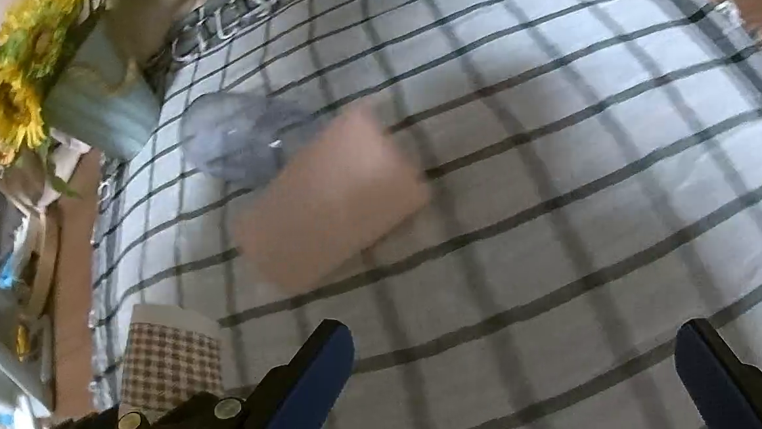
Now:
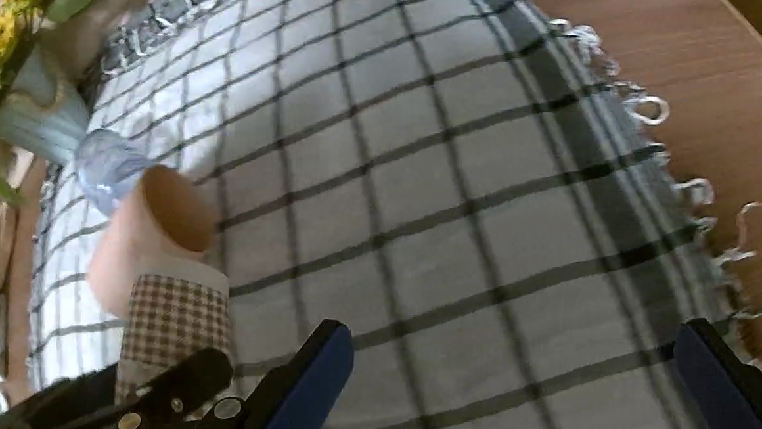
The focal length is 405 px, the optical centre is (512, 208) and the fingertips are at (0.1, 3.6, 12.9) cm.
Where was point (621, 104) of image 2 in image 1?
out of view
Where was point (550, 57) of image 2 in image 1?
[714, 24]
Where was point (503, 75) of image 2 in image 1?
[683, 37]
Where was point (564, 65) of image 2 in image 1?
[726, 30]
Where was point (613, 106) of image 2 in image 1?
out of view
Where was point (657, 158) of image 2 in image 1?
out of view
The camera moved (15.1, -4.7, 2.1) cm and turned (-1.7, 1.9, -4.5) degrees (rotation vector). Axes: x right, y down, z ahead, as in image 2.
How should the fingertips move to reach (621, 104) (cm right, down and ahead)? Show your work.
In image 1: out of view, so can't triangulate
Estimated depth ≈ 25.5 cm
Right of the camera ≈ 7.2 cm
Down from the camera ≈ -6.9 cm
Offset = (right, down, depth) - fingertips = (7.2, -6.9, 25.5) - (0.1, 3.6, 12.9) = (7.1, -10.5, 12.6) cm
Would the fingertips close on that exact spot? no
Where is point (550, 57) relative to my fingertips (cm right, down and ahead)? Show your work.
In image 1: (714, 24)
Lens distortion: too large to triangulate
Estimated depth ≈ 27.3 cm
Right of the camera ≈ 2.7 cm
Down from the camera ≈ -10.7 cm
Offset = (right, down, depth) - fingertips = (2.7, -10.7, 27.3) - (0.1, 3.6, 12.9) = (2.6, -14.3, 14.4) cm
Would the fingertips close on that exact spot? no
